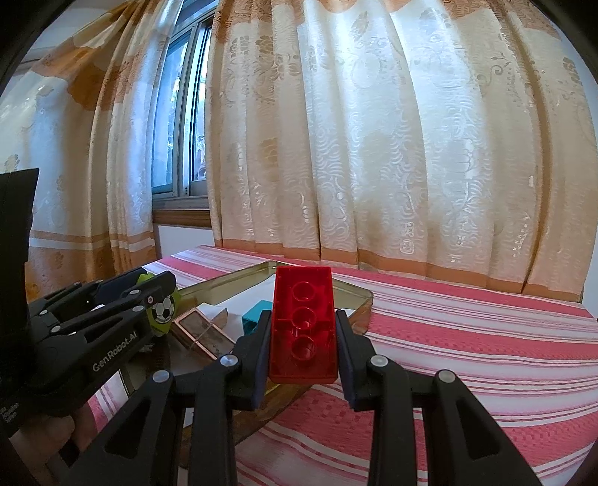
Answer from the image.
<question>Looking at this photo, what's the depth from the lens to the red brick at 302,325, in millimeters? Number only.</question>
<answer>108</answer>
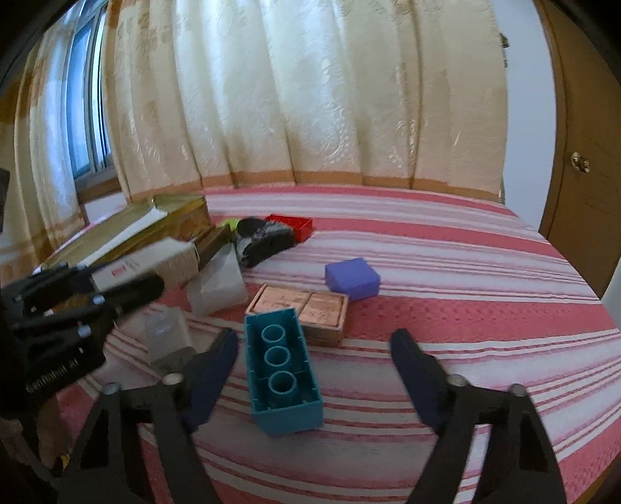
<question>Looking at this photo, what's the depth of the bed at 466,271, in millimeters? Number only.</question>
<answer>233</answer>
